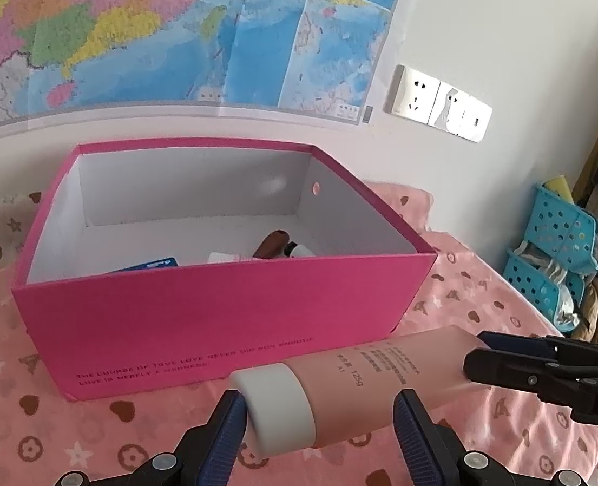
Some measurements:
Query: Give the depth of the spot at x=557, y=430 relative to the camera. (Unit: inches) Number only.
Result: 8.8
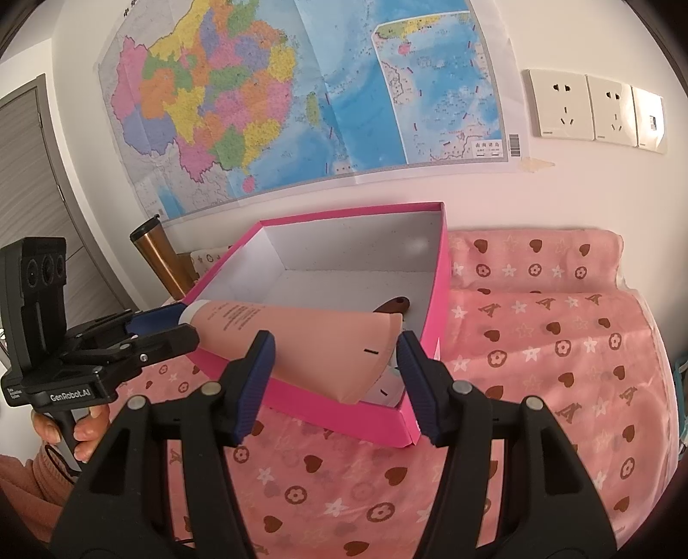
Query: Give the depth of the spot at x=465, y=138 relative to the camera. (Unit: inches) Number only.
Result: 10.2
